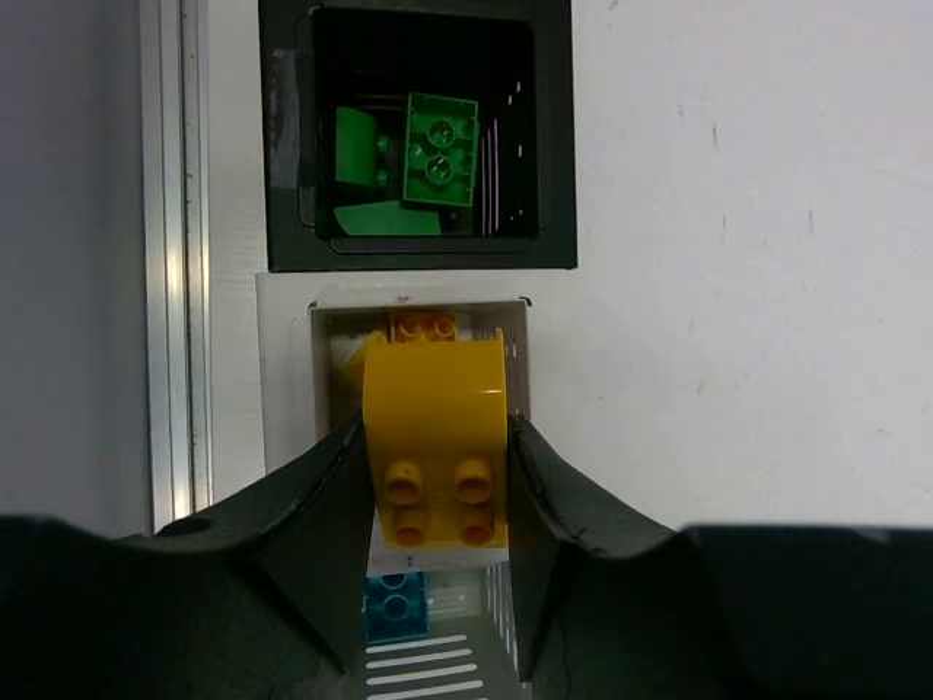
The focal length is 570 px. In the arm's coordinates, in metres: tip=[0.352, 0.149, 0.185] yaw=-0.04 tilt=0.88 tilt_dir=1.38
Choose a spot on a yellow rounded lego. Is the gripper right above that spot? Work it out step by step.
Yellow rounded lego: pixel (435, 436)
Where the gripper would land: (441, 421)
Offset right in the picture ≈ -0.004 m
Offset up in the picture ≈ -0.002 m
Picture right, in the arm's axes = (cos(yaw), sin(yaw)) = (cos(-0.04), sin(-0.04)) = (0.999, -0.040)
Picture up, in the arm's axes = (-sin(yaw), cos(yaw)) = (0.040, 0.999)
Move = offset right · picture right + offset up · picture up = -0.004 · (0.999, -0.040) + (-0.002) · (0.040, 0.999) = (-0.004, -0.002) m
Target = tip + move = (0.352, 0.149) + (-0.004, -0.002) = (0.348, 0.147) m
Length of the move = √((-0.004)² + (-0.002)²) = 0.004 m
Lined up (within 0.02 m)? 0.004 < 0.02, so yes
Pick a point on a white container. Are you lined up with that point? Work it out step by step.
White container: pixel (286, 381)
Where the gripper would land: (441, 421)
Offset right in the picture ≈ -0.045 m
Offset up in the picture ≈ 0.007 m
Picture right, in the arm's axes = (cos(yaw), sin(yaw)) = (cos(-0.04), sin(-0.04)) = (0.999, -0.040)
Picture up, in the arm's axes = (-sin(yaw), cos(yaw)) = (0.040, 0.999)
Move = offset right · picture right + offset up · picture up = -0.045 · (0.999, -0.040) + 0.007 · (0.040, 0.999) = (-0.045, 0.009) m
Target = tip + move = (0.352, 0.149) + (-0.045, 0.009) = (0.307, 0.158) m
Length of the move = √((-0.045)² + 0.009²) = 0.046 m
Lined up (within 0.02 m)? 0.046 ≥ 0.02, so no
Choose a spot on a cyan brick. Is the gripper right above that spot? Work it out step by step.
Cyan brick: pixel (397, 607)
Where the gripper would land: (441, 421)
Offset right in the picture ≈ -0.004 m
Offset up in the picture ≈ -0.115 m
Picture right, in the arm's axes = (cos(yaw), sin(yaw)) = (cos(-0.04), sin(-0.04)) = (0.999, -0.040)
Picture up, in the arm's axes = (-sin(yaw), cos(yaw)) = (0.040, 0.999)
Move = offset right · picture right + offset up · picture up = -0.004 · (0.999, -0.040) + (-0.115) · (0.040, 0.999) = (-0.009, -0.115) m
Target = tip + move = (0.352, 0.149) + (-0.009, -0.115) = (0.343, 0.034) m
Length of the move = √((-0.009)² + (-0.115)²) = 0.115 m
Lined up (within 0.02 m)? 0.115 ≥ 0.02, so no
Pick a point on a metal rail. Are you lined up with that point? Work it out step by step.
Metal rail: pixel (182, 263)
Where the gripper would land: (441, 421)
Offset right in the picture ≈ -0.123 m
Offset up in the picture ≈ 0.065 m
Picture right, in the arm's axes = (cos(yaw), sin(yaw)) = (cos(-0.04), sin(-0.04)) = (0.999, -0.040)
Picture up, in the arm's axes = (-sin(yaw), cos(yaw)) = (0.040, 0.999)
Move = offset right · picture right + offset up · picture up = -0.123 · (0.999, -0.040) + 0.065 · (0.040, 0.999) = (-0.120, 0.070) m
Target = tip + move = (0.352, 0.149) + (-0.120, 0.070) = (0.232, 0.219) m
Length of the move = √((-0.120)² + 0.070²) = 0.139 m
Lined up (within 0.02 m)? 0.139 ≥ 0.02, so no
